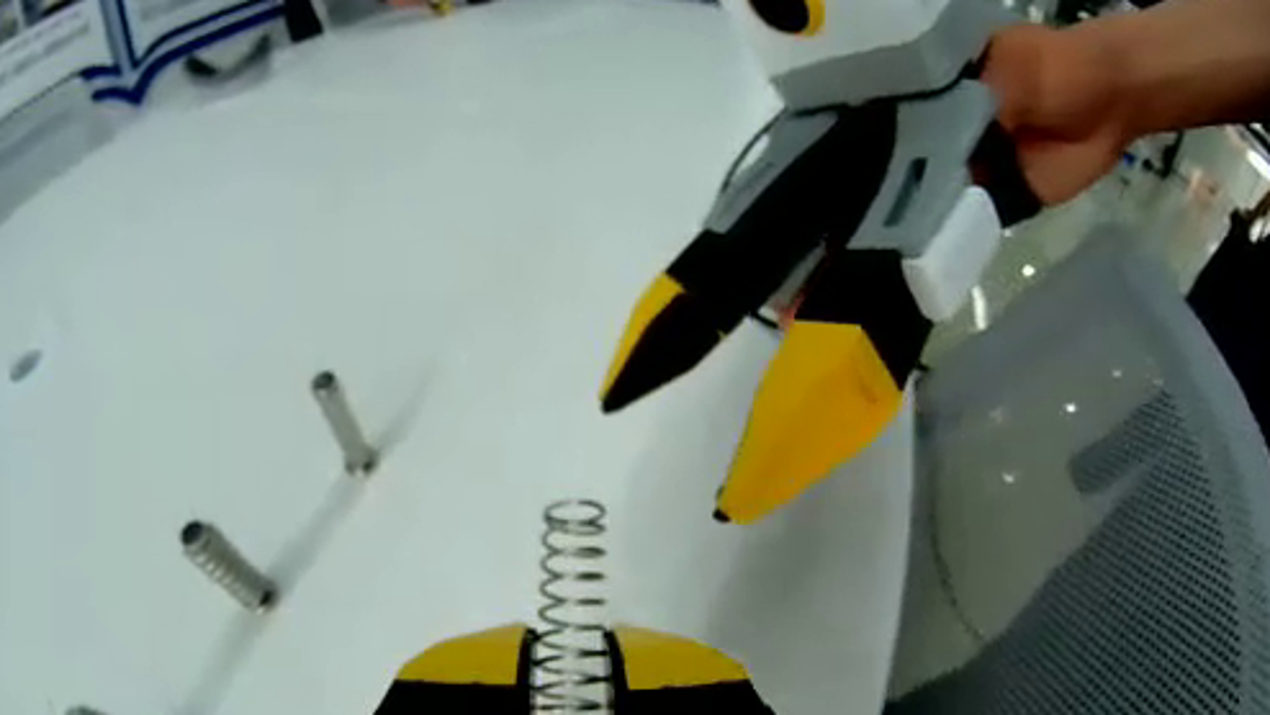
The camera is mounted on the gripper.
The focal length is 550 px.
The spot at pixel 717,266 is 4.2in above the table.
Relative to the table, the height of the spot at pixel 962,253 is 6.2in.
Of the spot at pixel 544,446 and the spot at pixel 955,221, the spot at pixel 544,446 is lower.
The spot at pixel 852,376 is 5.4in above the table.
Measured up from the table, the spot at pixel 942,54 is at 7.5in.
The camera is 8.1in above the table.
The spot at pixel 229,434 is 0.0in above the table.
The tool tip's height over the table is 3.2in.
